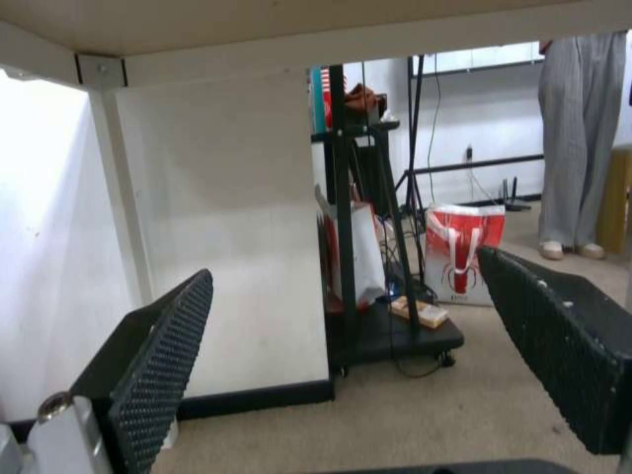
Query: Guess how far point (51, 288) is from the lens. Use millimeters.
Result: Around 832 millimeters.
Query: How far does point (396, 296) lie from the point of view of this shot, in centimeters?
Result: It's roughly 124.1 centimeters from the lens.
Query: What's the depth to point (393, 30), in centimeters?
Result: Approximately 64.2 centimeters.
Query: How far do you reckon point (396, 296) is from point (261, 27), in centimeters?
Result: Roughly 89.9 centimeters in a straight line.
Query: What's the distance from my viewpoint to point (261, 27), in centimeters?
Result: Close to 57.5 centimeters.
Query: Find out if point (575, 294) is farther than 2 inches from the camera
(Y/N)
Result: Y
